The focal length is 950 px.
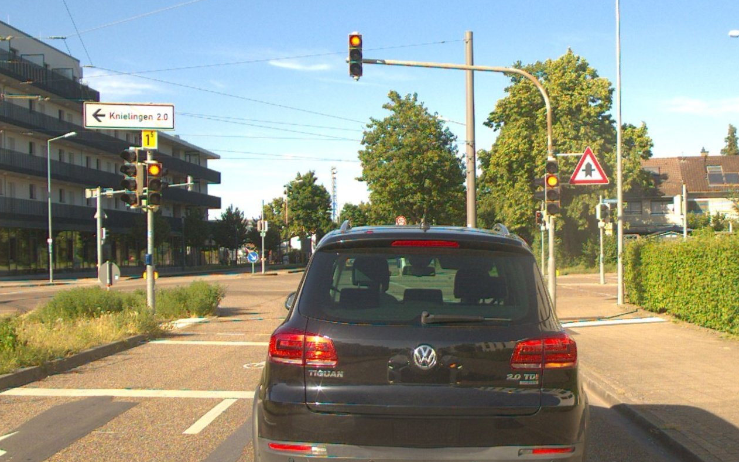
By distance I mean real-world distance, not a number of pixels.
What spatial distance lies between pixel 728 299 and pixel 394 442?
1218 centimetres

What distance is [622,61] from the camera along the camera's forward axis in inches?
918

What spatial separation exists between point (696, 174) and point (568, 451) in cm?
7261

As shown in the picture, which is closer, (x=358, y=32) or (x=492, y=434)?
(x=492, y=434)

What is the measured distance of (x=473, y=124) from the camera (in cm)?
5156

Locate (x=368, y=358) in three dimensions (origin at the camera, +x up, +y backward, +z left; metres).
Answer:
(-0.60, -4.72, 0.01)

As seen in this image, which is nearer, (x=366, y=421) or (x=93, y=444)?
(x=366, y=421)

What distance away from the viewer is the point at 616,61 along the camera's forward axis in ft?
76.8

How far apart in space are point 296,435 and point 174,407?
4929 mm

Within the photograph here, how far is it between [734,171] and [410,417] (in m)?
73.8

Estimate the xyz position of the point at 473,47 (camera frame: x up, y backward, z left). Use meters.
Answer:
(9.56, -51.65, -5.71)

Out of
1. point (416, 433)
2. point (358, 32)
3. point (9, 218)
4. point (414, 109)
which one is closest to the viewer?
point (416, 433)

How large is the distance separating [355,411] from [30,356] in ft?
26.4

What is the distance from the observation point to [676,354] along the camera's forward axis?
12.7 meters

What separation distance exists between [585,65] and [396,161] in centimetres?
1819

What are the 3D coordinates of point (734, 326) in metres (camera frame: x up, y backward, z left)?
(-1.52, -15.48, -6.13)

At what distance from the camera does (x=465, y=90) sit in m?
51.6

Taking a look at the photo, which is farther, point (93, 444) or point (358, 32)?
point (358, 32)

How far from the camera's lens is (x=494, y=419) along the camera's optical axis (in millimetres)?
4605

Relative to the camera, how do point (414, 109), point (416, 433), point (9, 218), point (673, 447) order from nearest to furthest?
point (416, 433), point (673, 447), point (9, 218), point (414, 109)

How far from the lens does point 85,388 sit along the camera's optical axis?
10.6 metres

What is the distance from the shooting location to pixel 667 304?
65.0 feet

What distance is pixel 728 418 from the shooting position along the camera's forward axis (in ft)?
26.0
